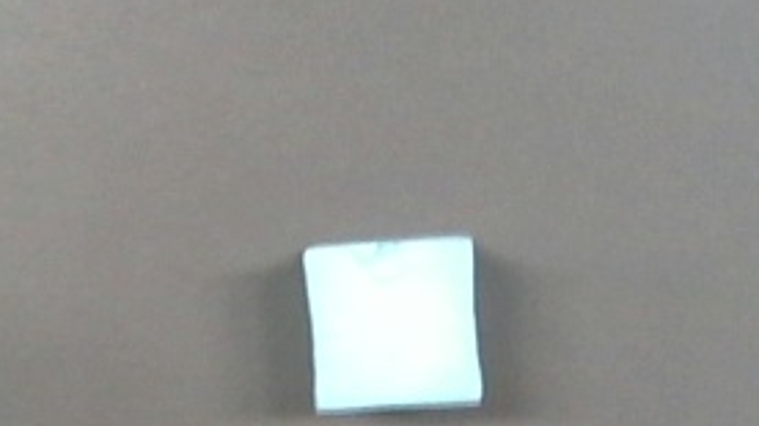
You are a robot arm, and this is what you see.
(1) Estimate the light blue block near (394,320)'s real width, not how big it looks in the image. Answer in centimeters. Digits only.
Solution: 6.0
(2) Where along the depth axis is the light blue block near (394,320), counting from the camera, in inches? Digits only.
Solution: 15.7
